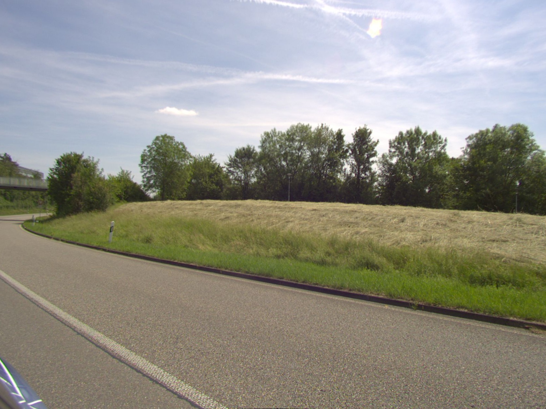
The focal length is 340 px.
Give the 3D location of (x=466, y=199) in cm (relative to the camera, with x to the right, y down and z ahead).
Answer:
(2004, -45, 3504)

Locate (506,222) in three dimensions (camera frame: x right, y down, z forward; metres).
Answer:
(7.65, 0.57, 11.04)

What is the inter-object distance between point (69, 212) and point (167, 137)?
17.8 metres

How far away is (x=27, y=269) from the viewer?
920 cm

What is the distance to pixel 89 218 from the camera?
31.4 metres

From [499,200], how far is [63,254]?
33.9 m

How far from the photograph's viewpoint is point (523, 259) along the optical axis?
300 inches

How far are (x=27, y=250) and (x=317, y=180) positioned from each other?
34323 millimetres

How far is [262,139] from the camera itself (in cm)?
5004

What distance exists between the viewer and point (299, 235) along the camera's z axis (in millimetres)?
11309

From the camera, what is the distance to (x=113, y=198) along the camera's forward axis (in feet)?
142

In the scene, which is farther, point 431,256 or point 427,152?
point 427,152

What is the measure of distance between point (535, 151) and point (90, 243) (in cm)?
3969

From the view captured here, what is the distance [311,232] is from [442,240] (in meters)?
4.07

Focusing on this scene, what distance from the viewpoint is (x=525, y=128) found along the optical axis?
33651mm

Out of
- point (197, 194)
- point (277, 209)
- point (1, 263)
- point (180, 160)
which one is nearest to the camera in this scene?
point (1, 263)

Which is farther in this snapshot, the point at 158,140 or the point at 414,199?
the point at 158,140

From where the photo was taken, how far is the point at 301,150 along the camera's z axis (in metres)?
45.7

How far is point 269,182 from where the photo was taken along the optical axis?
56603mm

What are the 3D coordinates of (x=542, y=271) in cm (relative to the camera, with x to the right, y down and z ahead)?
(547, 133, 686)

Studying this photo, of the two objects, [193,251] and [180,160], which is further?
[180,160]

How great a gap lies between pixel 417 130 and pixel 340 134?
9.68 m

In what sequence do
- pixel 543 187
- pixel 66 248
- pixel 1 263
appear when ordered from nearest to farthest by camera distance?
1. pixel 1 263
2. pixel 66 248
3. pixel 543 187
